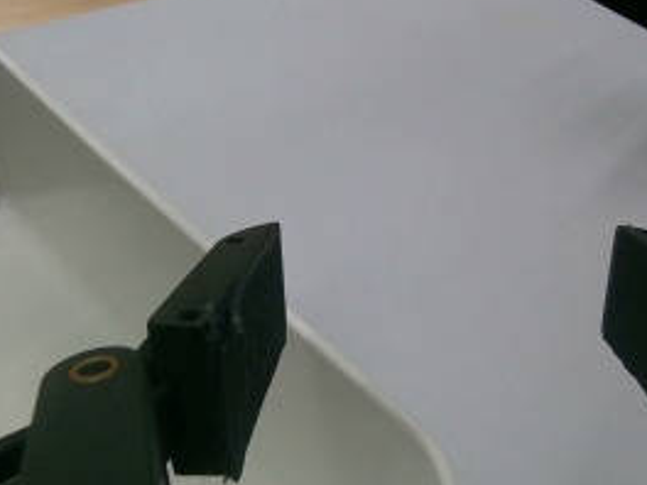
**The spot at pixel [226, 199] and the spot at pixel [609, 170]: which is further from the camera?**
The spot at pixel [609, 170] is the farther one.

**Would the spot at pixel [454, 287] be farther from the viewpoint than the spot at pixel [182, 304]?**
yes

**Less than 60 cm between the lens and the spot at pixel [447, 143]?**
yes

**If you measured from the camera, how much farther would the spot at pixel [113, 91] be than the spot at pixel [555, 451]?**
by 11.3 cm

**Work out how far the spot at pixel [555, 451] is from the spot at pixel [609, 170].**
It's about 22.0 cm.

